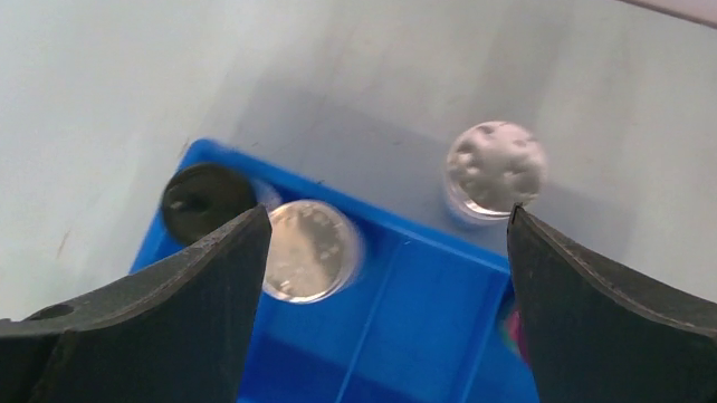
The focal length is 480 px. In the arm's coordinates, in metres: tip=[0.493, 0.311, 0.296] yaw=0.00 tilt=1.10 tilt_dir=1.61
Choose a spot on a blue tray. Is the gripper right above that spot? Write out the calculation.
Blue tray: at (385, 358)
Spot straight below the gripper: (409, 251)
Gap right in the image: about -0.021 m
Gap up in the image: about -0.088 m
Image right, in the arm's axes = (cos(yaw), sin(yaw)) = (cos(0.00), sin(0.00)) = (1.000, 0.000)
Image up, in the arm's axes = (-sin(yaw), cos(yaw)) = (0.000, 1.000)
Move = gap right * image right + gap up * image up = -0.021 * (1.000, 0.000) + (-0.088) * (0.000, 1.000) = (-0.021, -0.088) m
New position = tip + move = (0.493, 0.311) + (-0.021, -0.088) = (0.472, 0.223) m
Length of the move = sqrt((-0.021)^2 + (-0.088)^2) = 0.090 m
Lined up (within 0.02 m)? 0.090 >= 0.02, so no
